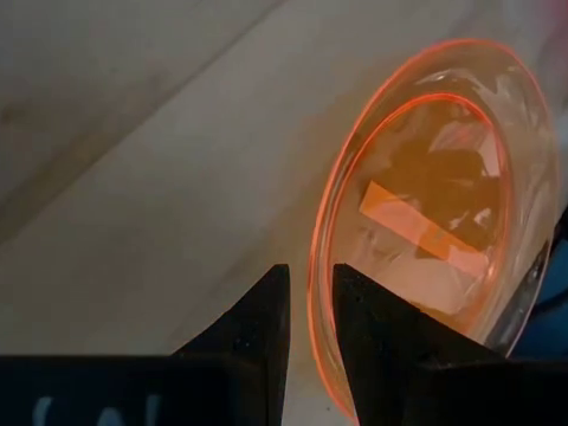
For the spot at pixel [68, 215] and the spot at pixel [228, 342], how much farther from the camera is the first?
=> About 2.8 cm.
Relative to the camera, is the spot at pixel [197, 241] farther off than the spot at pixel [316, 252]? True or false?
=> False.
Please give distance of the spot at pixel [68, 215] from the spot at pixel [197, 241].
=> Estimated: 3.4 cm.
